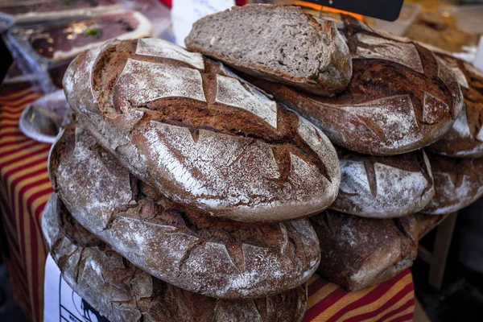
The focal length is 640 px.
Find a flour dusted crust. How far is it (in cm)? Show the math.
Location: (201, 134)
Endpoints: (68, 68), (334, 199)
Size in the image = √((334 - 68)² + (199 - 68)²) = 297 px
Actual size ≈ 39.0 cm
Distance = focal length · actual size / size in the image = 640 · 39.0 / 297 = 84.0 cm
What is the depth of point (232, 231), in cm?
85.7
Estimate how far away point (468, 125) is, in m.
1.070
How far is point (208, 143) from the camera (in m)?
0.820
